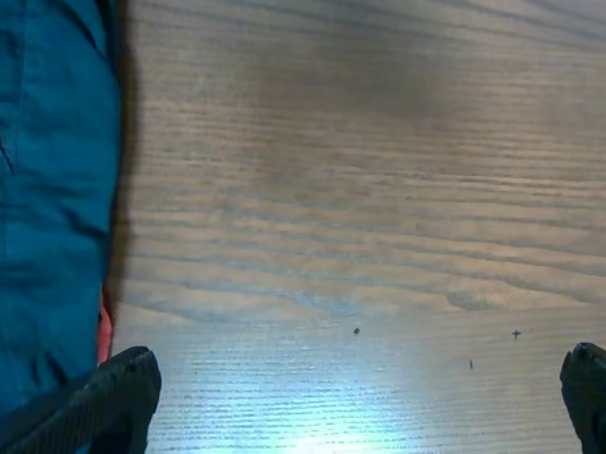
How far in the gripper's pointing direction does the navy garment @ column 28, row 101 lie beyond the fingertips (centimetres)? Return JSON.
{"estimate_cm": 15.6}
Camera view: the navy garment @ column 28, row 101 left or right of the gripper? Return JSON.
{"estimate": "left"}
